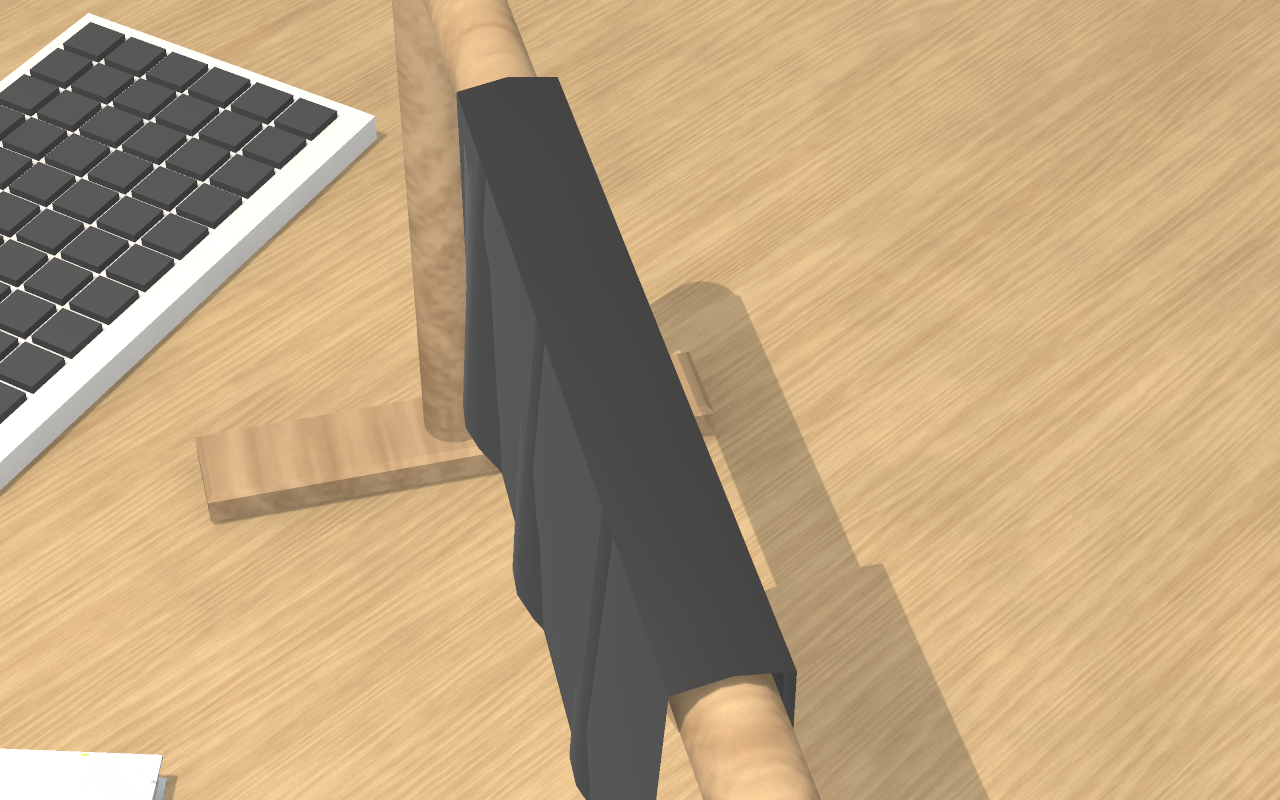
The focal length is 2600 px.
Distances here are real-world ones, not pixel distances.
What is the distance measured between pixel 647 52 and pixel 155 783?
0.384 meters

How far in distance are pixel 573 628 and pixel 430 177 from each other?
23.1 centimetres

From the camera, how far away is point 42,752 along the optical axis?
71.8cm

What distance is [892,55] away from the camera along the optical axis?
98.0 cm

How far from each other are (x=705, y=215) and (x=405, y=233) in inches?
4.12

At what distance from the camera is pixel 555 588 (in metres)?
0.554

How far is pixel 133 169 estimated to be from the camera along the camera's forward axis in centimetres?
90.1

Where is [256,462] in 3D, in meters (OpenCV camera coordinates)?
(-0.118, 0.019, 0.801)

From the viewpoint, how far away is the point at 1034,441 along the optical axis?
0.825 m

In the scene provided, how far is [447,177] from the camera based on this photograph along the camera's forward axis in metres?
0.738

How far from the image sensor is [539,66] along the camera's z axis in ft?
3.197

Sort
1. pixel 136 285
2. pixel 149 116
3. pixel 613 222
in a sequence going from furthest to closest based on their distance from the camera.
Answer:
pixel 149 116 → pixel 136 285 → pixel 613 222

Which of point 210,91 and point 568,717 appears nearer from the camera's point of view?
point 568,717

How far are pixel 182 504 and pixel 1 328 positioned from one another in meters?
0.094

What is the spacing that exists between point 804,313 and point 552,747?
0.667 feet

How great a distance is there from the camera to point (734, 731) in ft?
1.507

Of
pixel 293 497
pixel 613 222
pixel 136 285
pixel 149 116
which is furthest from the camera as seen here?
pixel 149 116

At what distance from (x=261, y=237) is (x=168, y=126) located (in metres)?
0.064

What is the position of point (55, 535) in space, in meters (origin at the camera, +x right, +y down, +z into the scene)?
(-0.179, 0.041, 0.794)

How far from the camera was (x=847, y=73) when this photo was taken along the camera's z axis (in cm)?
97.1

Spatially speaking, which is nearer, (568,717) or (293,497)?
(568,717)

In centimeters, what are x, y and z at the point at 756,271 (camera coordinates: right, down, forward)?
(4.0, -4.4, 88.7)
